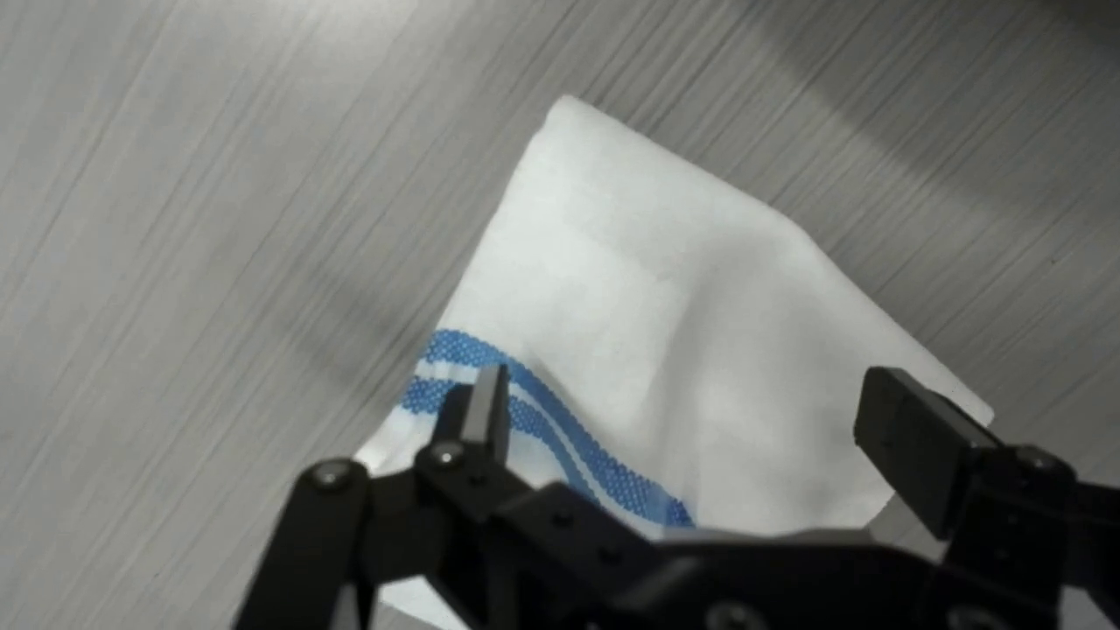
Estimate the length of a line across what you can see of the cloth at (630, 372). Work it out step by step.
Physical size ≈ 14.5 cm
Opposite edges: (462, 279), (879, 510)
Size in pixels = sqrt((879 - 462)^2 + (510 - 279)^2) = 477 px
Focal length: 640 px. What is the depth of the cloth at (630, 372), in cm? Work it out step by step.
Distance from the camera = focal length * physical size / size in pixels = 640 * 14.5 / 477 = 19.5 cm
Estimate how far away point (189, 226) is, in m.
0.191
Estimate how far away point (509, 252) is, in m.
0.182
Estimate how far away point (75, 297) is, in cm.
20.0
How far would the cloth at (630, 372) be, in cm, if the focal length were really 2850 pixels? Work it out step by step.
Distance from the camera = focal length * physical size / size in pixels = 2850 * 14.5 / 477 = 86.6 cm
